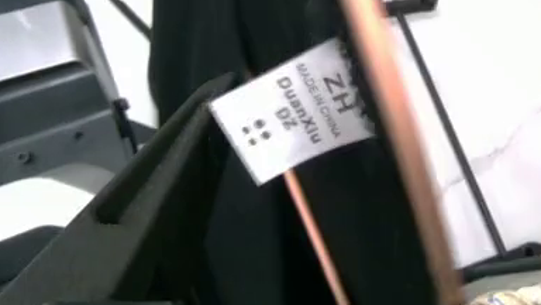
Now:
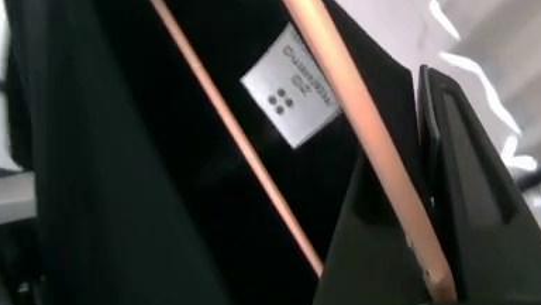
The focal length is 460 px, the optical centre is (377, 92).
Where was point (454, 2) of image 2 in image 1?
out of view
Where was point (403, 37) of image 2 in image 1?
out of view
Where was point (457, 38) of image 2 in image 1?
out of view
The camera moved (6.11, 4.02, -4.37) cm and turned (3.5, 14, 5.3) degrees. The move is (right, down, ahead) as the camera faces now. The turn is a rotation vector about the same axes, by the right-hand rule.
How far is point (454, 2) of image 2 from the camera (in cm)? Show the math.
In image 1: out of view, so can't triangulate
Estimated depth ≈ 162.6 cm
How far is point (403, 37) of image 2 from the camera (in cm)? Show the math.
In image 1: out of view, so can't triangulate
Estimated depth ≈ 156.7 cm
